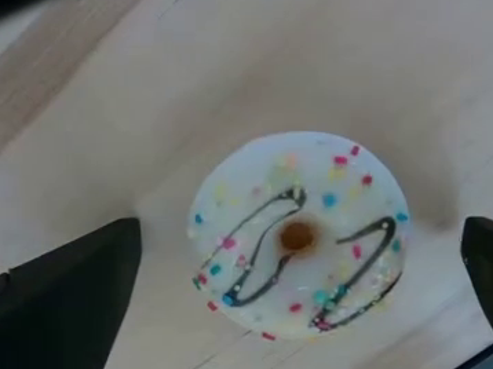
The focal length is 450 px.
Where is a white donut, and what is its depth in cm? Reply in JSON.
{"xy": [298, 237], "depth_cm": 9.6}
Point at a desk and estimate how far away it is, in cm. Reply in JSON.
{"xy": [468, 35], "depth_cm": 9.7}
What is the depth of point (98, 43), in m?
0.093
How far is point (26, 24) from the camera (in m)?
0.091
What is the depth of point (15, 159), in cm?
10.1
